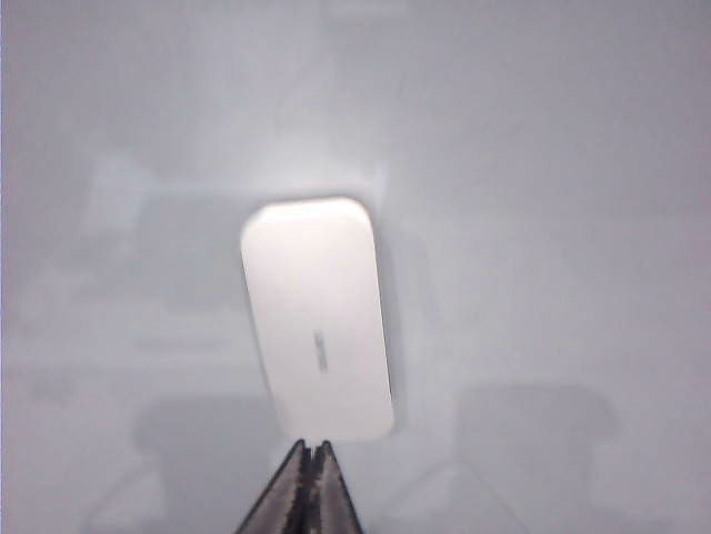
the surface at (387,285) distance from lens - 10 inches
the eraser @ (319,317) distance from viewpoint - 10 inches
camera depth of the surface at (504,19) - 9 inches
